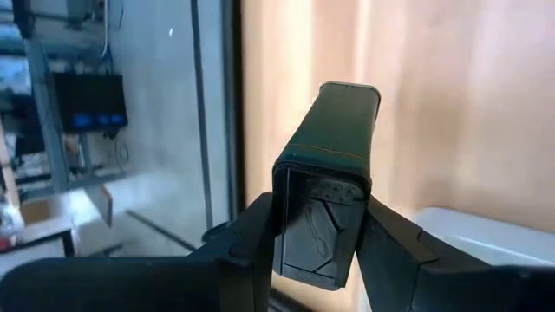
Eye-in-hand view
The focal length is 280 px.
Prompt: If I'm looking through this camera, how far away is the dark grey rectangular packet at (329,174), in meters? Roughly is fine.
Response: 0.09

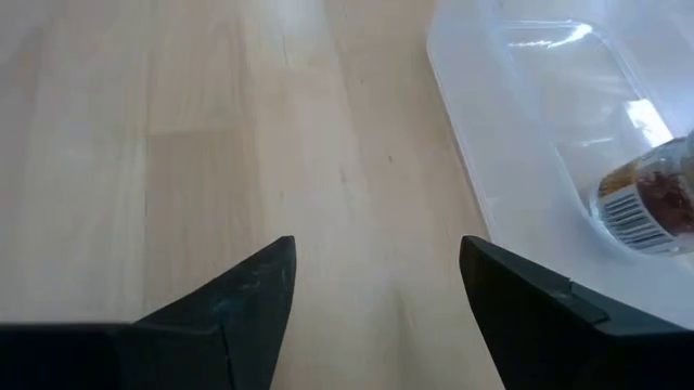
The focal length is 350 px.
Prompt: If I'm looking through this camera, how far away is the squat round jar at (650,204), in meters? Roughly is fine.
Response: 0.14

